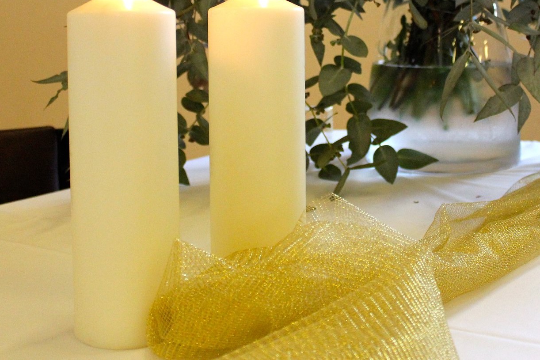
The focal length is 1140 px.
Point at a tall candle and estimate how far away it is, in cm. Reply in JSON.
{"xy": [120, 163], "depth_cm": 77.0}
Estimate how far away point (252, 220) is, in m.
0.838
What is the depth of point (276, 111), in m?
0.829
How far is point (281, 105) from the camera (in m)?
0.831
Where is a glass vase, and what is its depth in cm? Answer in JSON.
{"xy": [460, 108], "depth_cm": 118.2}
